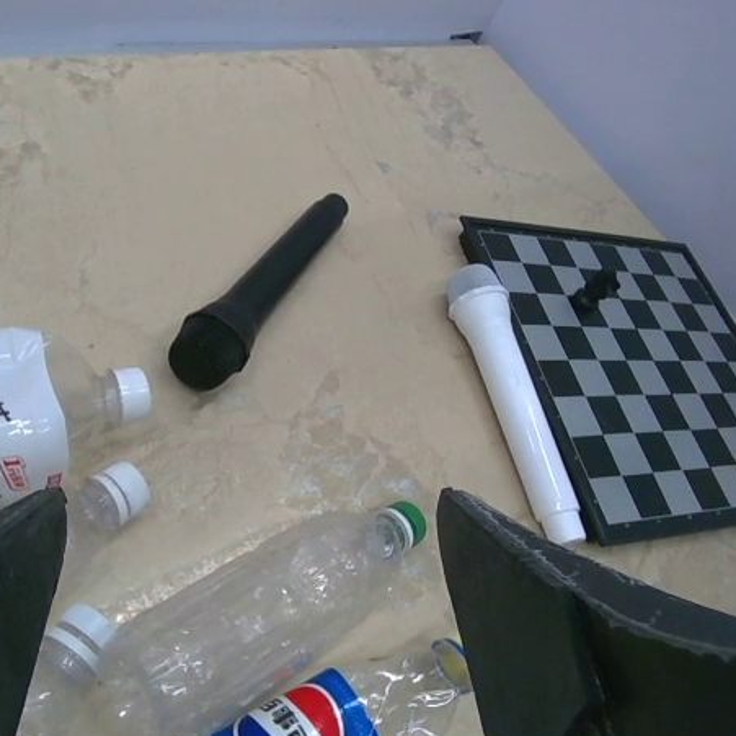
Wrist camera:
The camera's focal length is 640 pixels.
If the rule is 'grab the white microphone at (478, 301) unless it is farther from the camera than the white cap at (134, 390)', should the white microphone at (478, 301) be grabbed?

no

If the white cap at (134, 390) got shoved away from the white microphone at (478, 301), would it move to the right from the camera's view?

no

From the camera's angle, does the black microphone at (211, 350) head right if it's pushed away from the white microphone at (478, 301)?

no

Pulled directly away from the camera, would the white cap at (134, 390) lead the way ahead of the white microphone at (478, 301)?

no

